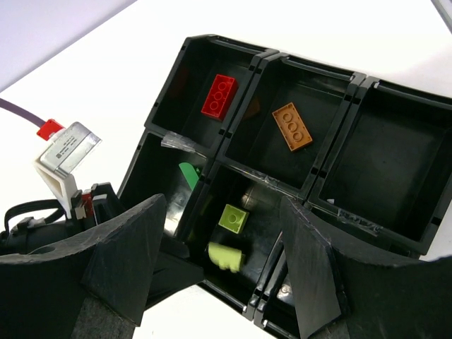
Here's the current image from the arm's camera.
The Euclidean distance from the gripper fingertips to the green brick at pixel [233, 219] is 0.248 m.
